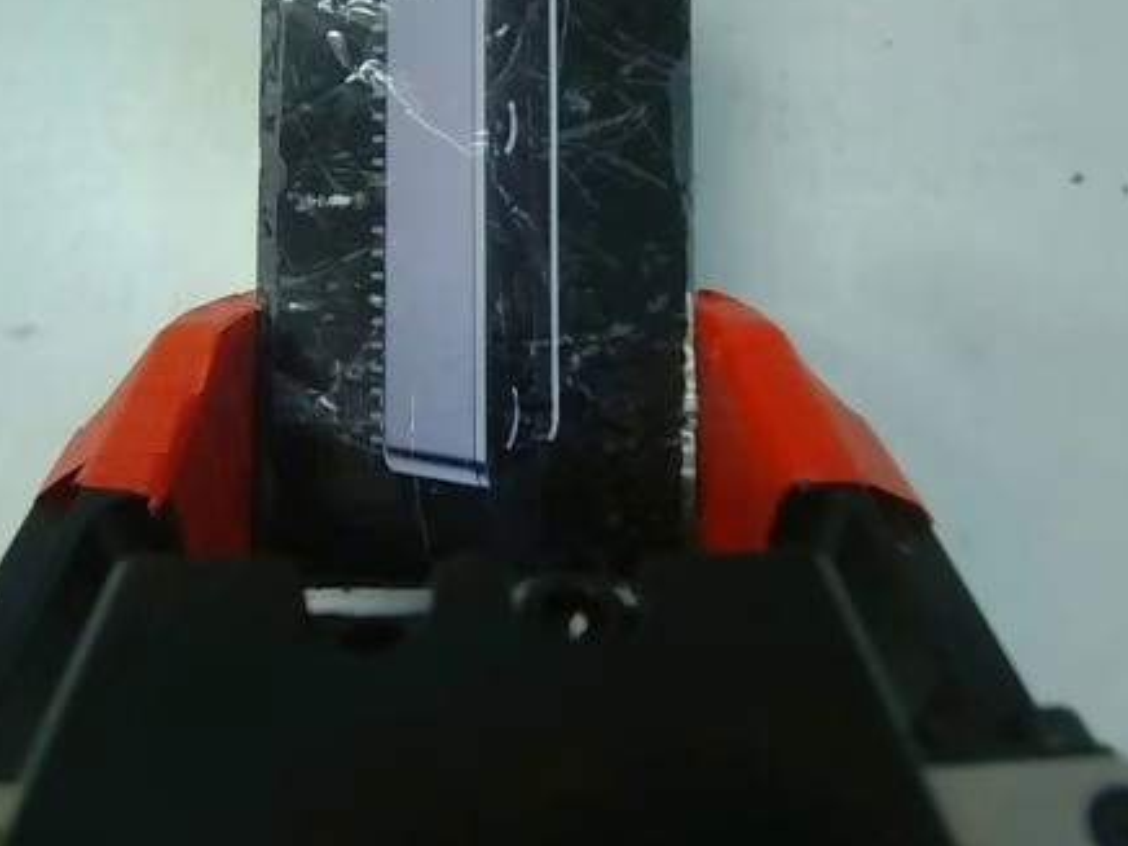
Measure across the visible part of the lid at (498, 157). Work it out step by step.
True size ~ 5.9 cm
Edges: (265, 157), (689, 157)
Size in pixels = 689 - 265 = 424 px
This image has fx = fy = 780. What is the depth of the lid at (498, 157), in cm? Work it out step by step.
Distance from the camera = focal length * true size / size in pixels = 780 * 5.9 / 424 = 10.9 cm
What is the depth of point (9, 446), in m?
0.120
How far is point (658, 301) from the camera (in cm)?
10.4
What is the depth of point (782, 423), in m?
0.089
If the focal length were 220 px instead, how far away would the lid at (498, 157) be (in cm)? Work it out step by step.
Distance from the camera = focal length * true size / size in pixels = 220 * 5.9 / 424 = 3.1 cm
